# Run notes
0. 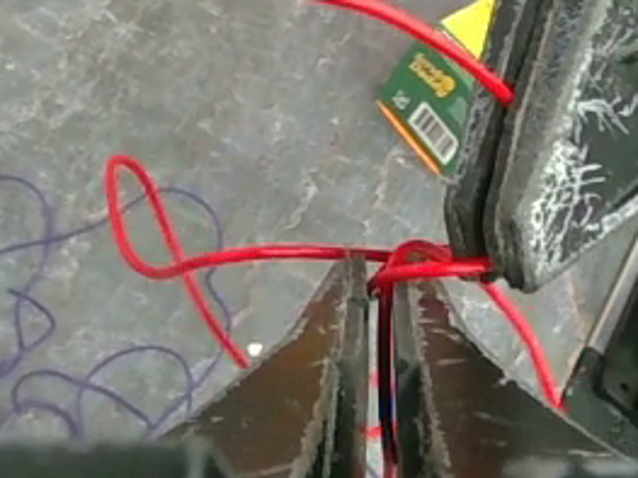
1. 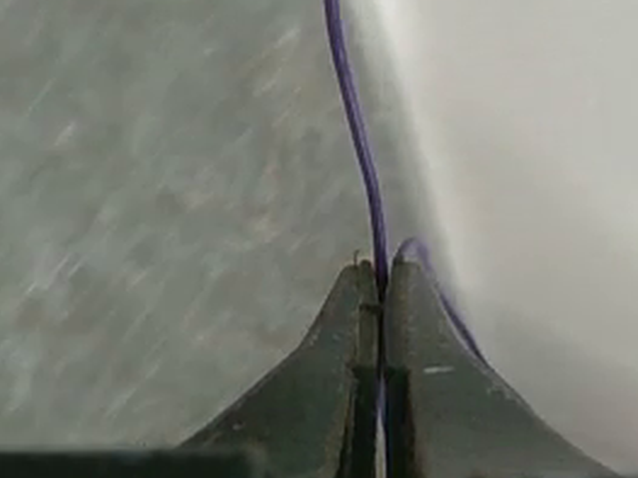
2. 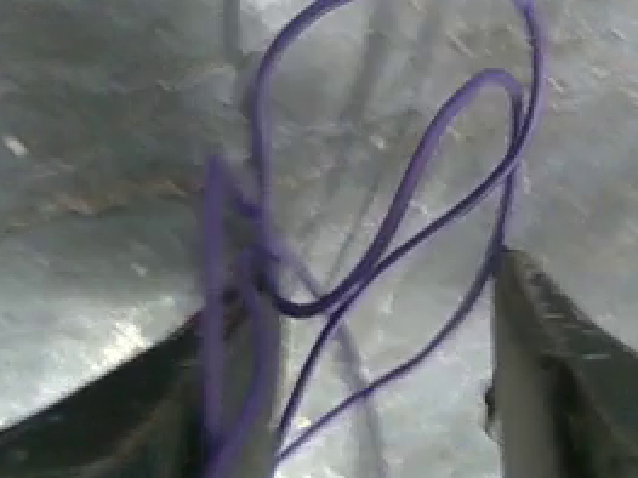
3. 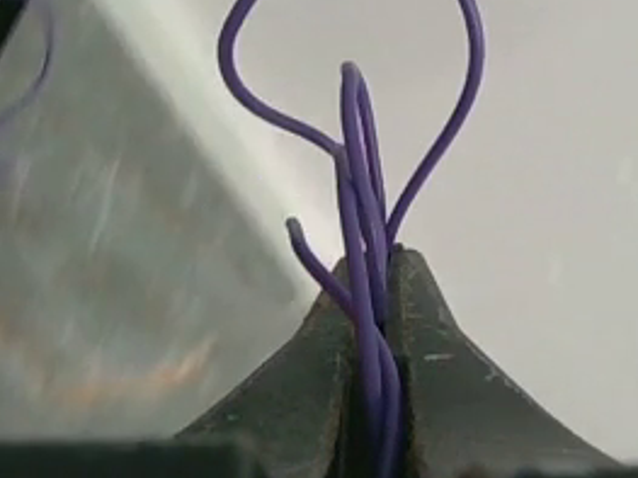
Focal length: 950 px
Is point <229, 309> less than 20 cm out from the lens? No
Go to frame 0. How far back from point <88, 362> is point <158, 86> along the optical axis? Approx. 8.6 cm
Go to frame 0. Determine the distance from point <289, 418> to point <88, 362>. Approx. 37.0 cm
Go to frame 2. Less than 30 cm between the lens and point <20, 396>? Yes
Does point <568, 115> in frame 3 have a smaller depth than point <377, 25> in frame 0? Yes
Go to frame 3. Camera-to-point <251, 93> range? Approx. 40.4 cm
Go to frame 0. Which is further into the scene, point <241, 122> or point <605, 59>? Point <241, 122>
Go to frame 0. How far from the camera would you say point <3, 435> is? Approx. 41.7 cm
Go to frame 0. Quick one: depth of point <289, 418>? Approx. 8.9 cm
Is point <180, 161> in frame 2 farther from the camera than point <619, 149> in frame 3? No
